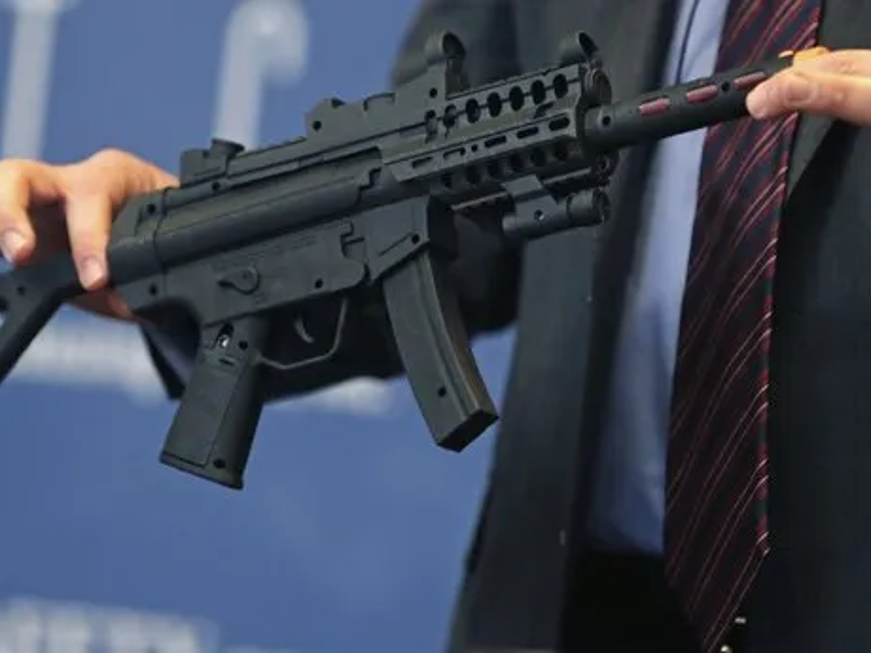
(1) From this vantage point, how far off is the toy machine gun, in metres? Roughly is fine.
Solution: around 1.4 metres
